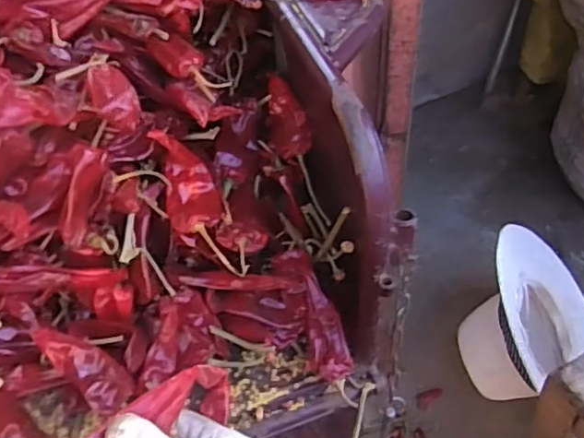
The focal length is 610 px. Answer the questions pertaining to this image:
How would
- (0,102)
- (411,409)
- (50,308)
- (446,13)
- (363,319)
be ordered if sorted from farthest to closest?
(446,13) > (411,409) > (50,308) > (363,319) > (0,102)

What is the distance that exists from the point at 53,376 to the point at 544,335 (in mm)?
719

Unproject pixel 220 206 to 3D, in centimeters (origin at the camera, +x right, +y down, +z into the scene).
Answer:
(-5.4, -1.1, 50.8)

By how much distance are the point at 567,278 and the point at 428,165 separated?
512 mm

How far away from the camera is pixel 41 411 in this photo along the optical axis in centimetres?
50.1

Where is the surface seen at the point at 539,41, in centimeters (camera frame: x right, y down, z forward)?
(52.2, -37.8, 119.5)

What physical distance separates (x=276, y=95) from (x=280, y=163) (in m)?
0.067

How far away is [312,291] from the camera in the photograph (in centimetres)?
50.6

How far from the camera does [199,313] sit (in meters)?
0.510

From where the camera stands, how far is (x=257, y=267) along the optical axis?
1.900ft

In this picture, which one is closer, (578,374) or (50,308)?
(578,374)

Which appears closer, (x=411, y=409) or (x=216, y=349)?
(x=216, y=349)

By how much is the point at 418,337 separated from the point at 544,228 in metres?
0.358

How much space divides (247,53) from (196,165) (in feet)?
0.529

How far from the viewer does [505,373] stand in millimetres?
834

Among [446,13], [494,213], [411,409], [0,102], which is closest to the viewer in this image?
[0,102]

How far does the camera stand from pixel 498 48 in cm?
137.3

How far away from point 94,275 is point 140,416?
0.169 m

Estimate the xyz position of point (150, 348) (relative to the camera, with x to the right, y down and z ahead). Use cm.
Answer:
(-10.3, 9.8, 50.3)

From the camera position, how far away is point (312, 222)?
56.0 cm

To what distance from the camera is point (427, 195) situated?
1352 millimetres

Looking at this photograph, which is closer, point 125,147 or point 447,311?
point 125,147

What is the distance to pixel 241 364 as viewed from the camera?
51.6 centimetres
